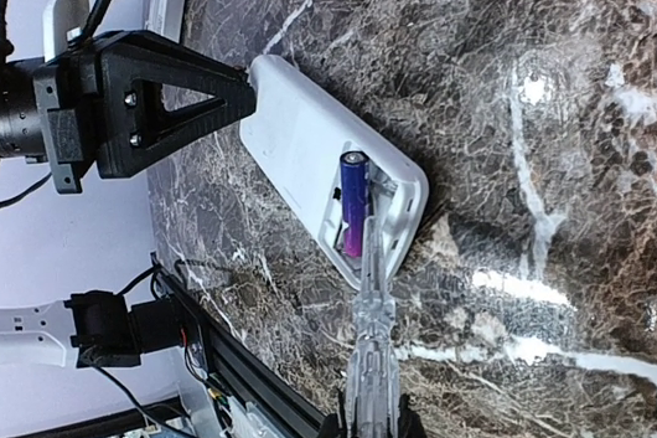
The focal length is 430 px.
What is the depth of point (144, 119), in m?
0.188
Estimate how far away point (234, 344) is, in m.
0.349
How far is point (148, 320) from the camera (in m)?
0.443
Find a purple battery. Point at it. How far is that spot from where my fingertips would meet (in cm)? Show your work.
Where the fingertips would meet: at (370, 429), depth ≈ 9.4 cm
Purple battery: at (353, 163), depth ≈ 14.4 cm
Ahead = object depth - fingertip depth = 14.4 - 9.4 = 5.0 cm
Right of the fingertips ≈ -0.5 cm
Down from the fingertips ≈ -6.9 cm
Distance = sqrt(ahead^2 + right^2 + down^2) = sqrt(5.0^2 + (-0.5)^2 + (-6.9)^2) = 8.5 cm
